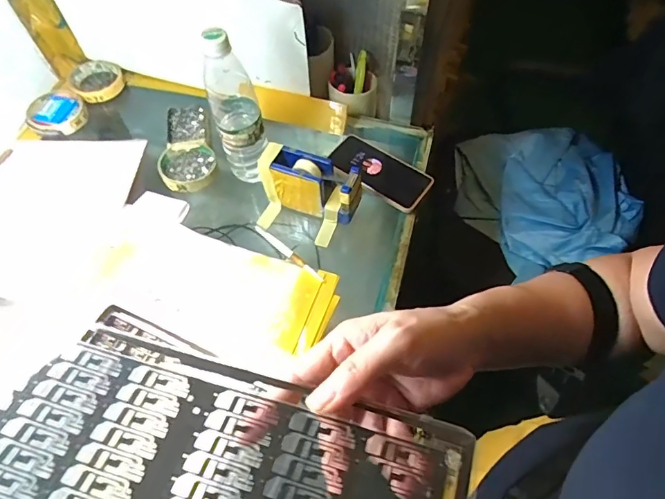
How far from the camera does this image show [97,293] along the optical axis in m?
0.58

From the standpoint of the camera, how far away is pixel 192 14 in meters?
0.74

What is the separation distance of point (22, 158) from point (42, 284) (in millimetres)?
258

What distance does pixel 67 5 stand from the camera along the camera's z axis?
2.844 feet

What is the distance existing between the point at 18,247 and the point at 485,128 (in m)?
1.20

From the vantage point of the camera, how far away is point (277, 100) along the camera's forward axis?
2.525 feet

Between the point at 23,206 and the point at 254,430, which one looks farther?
the point at 23,206

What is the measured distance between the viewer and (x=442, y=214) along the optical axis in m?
1.00

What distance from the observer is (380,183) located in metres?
0.70

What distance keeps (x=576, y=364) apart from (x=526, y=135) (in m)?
0.88

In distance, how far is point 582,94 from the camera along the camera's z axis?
3.834ft

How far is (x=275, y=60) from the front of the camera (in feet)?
2.39

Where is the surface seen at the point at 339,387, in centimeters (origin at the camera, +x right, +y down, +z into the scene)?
(0.5, 7.2, 23.6)

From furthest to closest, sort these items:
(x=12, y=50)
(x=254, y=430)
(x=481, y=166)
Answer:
(x=481, y=166) > (x=12, y=50) > (x=254, y=430)

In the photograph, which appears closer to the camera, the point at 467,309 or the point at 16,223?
the point at 467,309

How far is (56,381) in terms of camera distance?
1.054ft

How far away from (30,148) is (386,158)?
1.836ft

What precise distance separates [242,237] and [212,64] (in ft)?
1.19

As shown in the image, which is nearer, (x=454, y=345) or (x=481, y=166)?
(x=454, y=345)

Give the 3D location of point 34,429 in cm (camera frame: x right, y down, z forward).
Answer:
(-18.4, 11.2, 30.3)

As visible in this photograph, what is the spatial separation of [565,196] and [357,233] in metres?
0.54

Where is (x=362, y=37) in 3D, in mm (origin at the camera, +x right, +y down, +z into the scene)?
(55, -373, 794)

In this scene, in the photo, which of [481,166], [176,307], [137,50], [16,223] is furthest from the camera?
[481,166]
